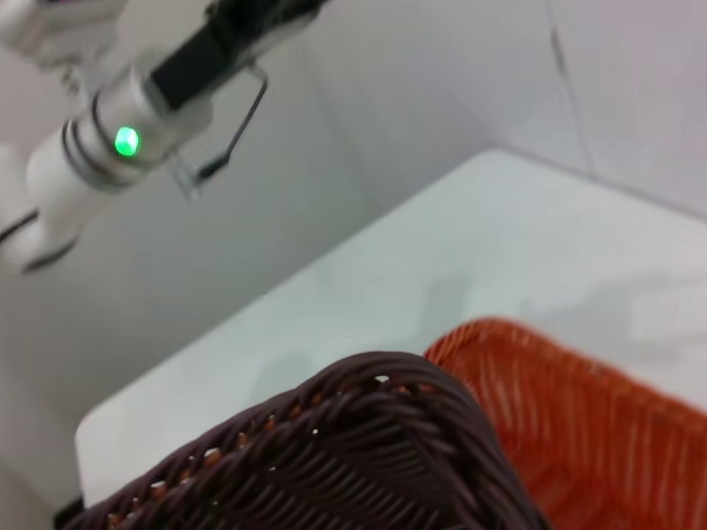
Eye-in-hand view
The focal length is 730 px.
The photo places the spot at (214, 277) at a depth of 131 cm.
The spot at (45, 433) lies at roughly 140 cm from the camera.
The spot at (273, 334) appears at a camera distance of 80 cm.
